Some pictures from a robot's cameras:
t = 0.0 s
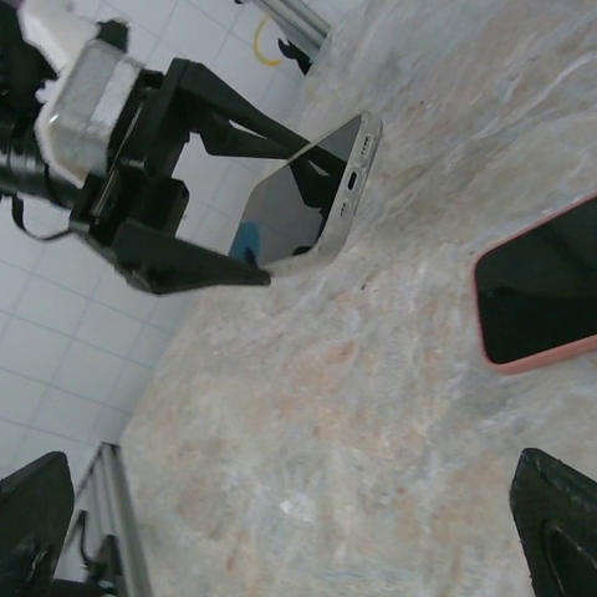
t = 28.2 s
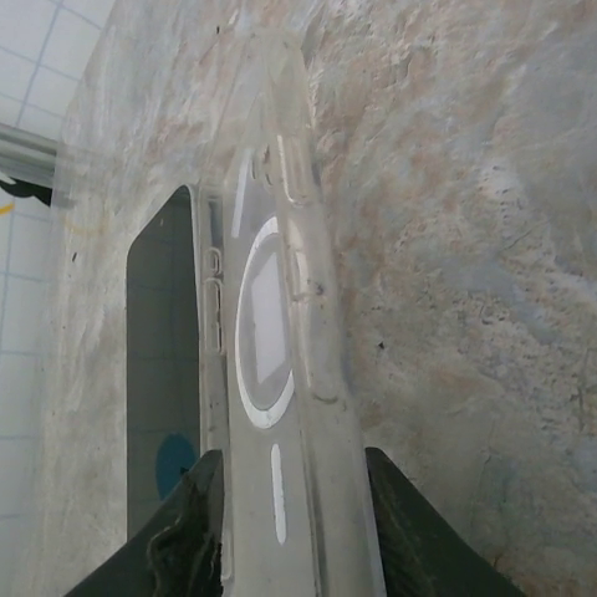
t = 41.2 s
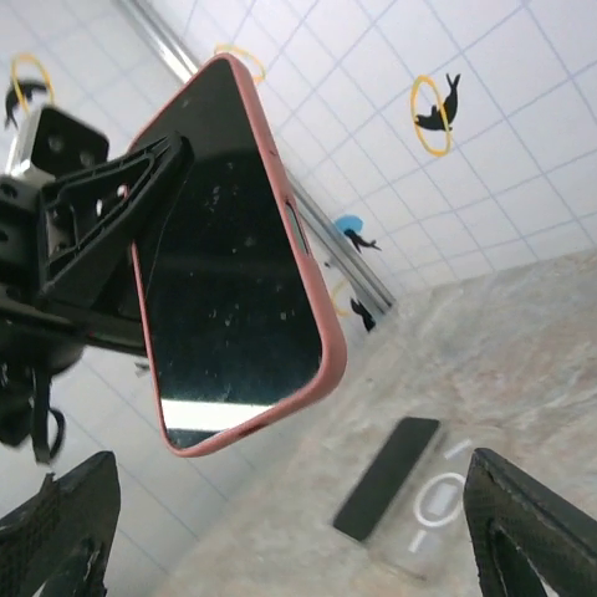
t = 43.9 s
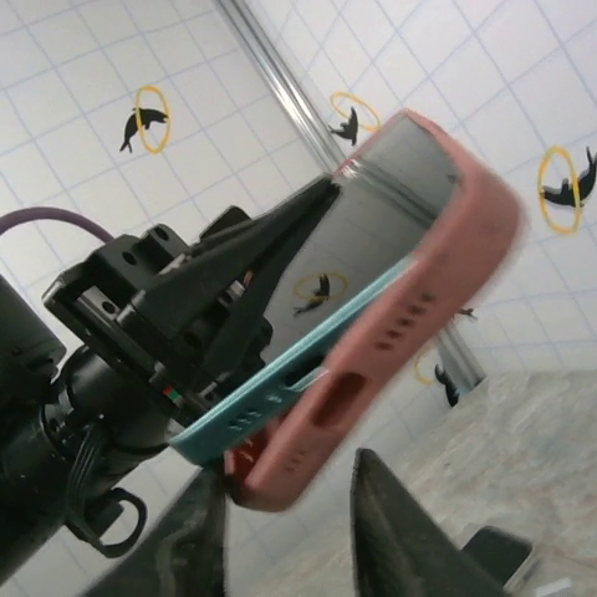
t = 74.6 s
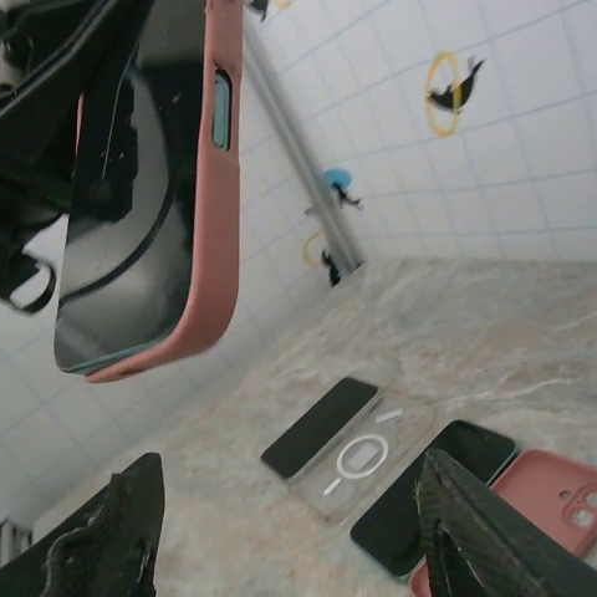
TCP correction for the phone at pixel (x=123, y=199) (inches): 1.7 to the left, 1.6 up
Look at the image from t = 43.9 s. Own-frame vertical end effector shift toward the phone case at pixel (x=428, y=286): up
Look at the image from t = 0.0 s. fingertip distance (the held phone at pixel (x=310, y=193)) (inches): 6.5
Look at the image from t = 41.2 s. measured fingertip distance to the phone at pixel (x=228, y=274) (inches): 3.3
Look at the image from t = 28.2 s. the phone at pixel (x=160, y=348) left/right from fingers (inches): 2.0 to the left
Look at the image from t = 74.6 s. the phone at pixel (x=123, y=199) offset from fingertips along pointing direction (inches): 2.0
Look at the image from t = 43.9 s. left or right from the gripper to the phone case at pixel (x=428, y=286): right
